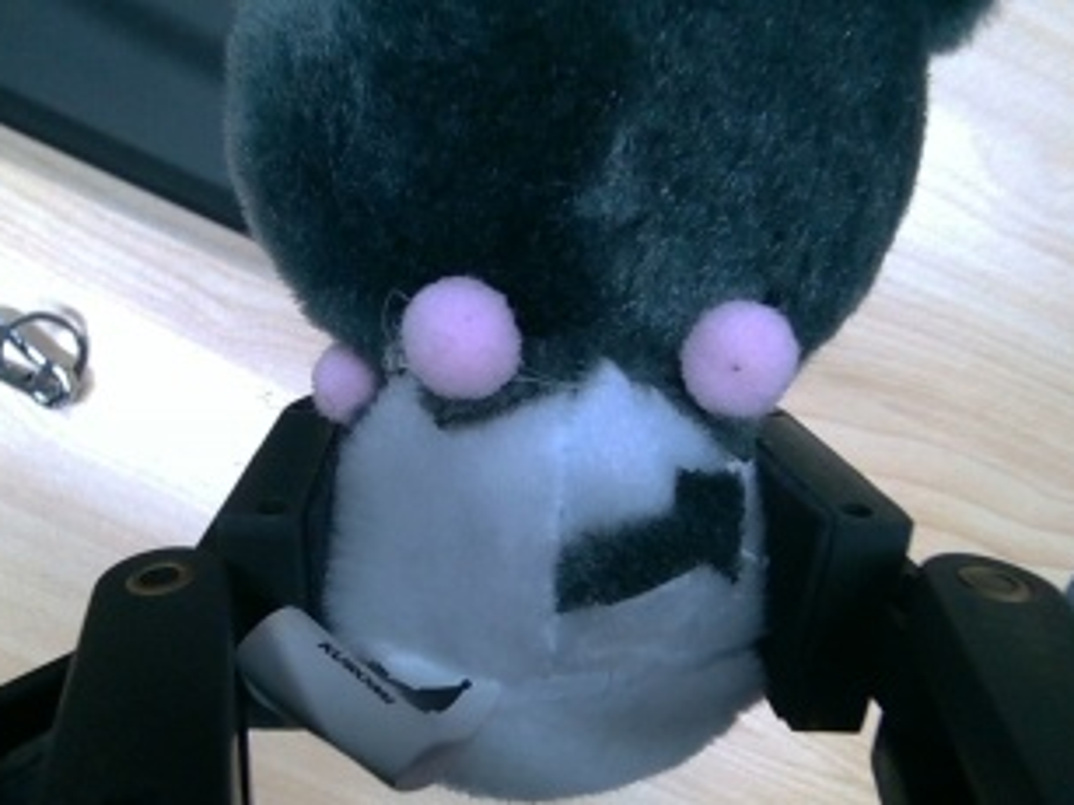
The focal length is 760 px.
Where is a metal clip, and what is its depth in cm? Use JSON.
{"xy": [29, 348], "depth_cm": 28.2}
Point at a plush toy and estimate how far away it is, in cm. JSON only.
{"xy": [575, 190], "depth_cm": 6.3}
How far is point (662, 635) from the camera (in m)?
0.07
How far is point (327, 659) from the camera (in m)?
0.07
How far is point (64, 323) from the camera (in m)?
0.28
